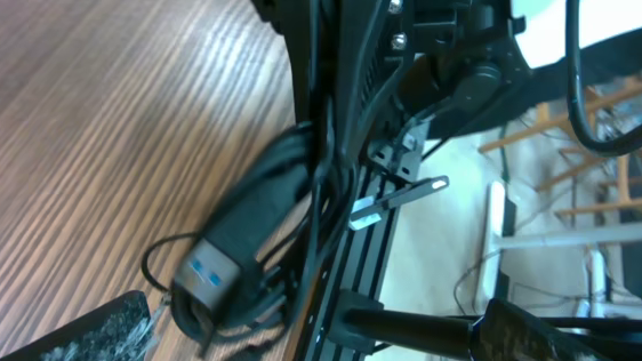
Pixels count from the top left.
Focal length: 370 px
true distance point (31, 105) to point (186, 120) - 11 cm.
true distance point (472, 89) to point (157, 299) - 30 cm.
true distance point (35, 143) to point (83, 339) - 25 cm.
camera depth of point (186, 120) - 31 cm.
point (31, 105) depth (from camera) - 26 cm.
point (157, 299) behind point (83, 339) (depth) - 21 cm.
